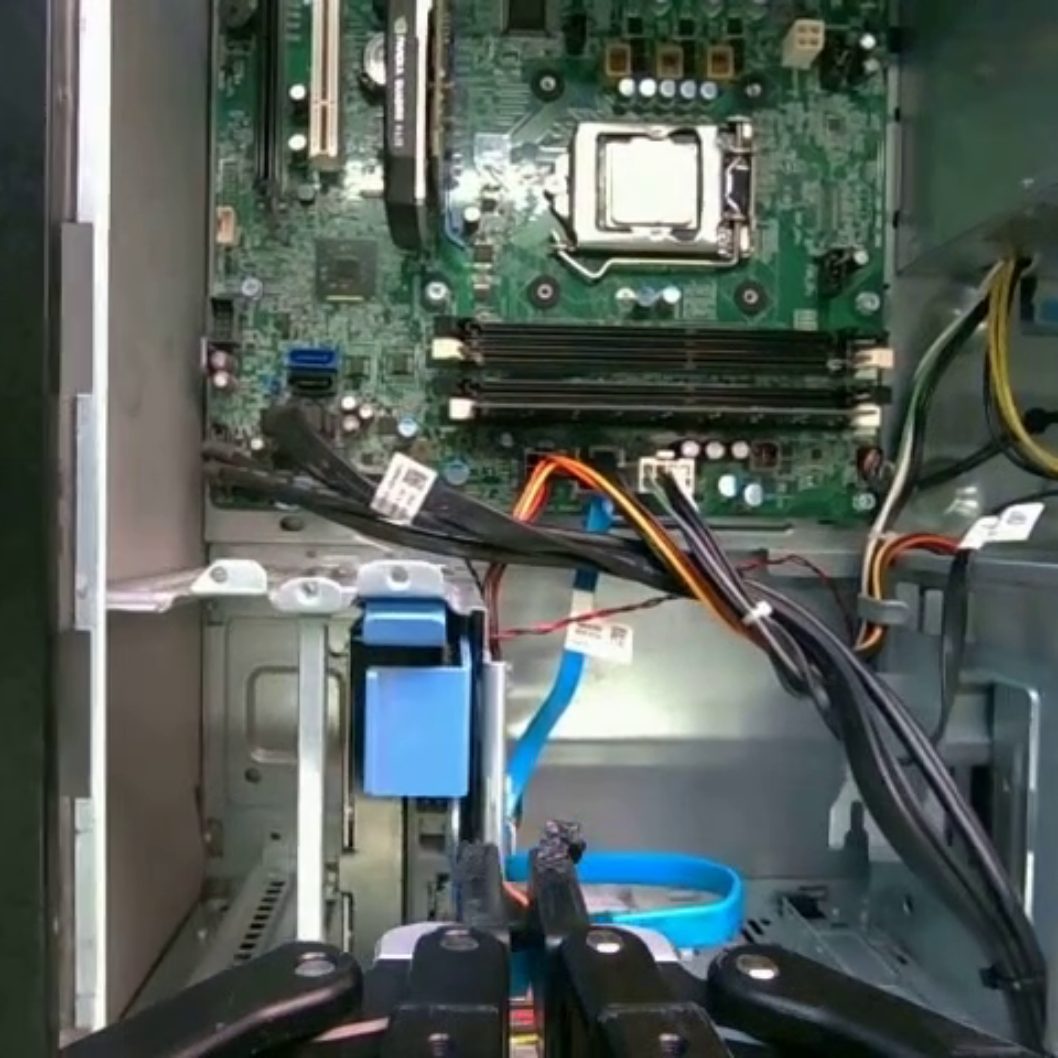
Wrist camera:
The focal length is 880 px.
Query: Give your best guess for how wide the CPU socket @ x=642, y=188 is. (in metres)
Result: 0.046
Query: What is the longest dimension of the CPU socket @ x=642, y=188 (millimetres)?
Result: 70
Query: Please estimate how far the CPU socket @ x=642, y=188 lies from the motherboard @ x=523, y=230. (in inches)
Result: 1.7
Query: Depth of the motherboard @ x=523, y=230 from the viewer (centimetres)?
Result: 31.2
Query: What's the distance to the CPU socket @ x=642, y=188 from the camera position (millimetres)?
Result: 308
